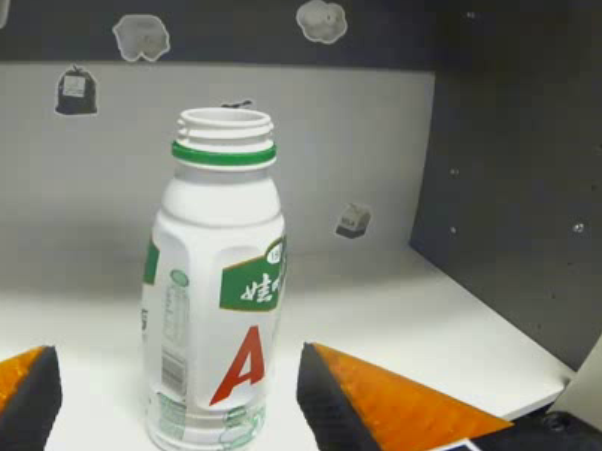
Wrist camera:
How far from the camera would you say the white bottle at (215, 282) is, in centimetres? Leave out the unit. 17.0
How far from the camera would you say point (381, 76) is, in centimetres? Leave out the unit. 43.6
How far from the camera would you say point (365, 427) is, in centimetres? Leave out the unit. 10.8
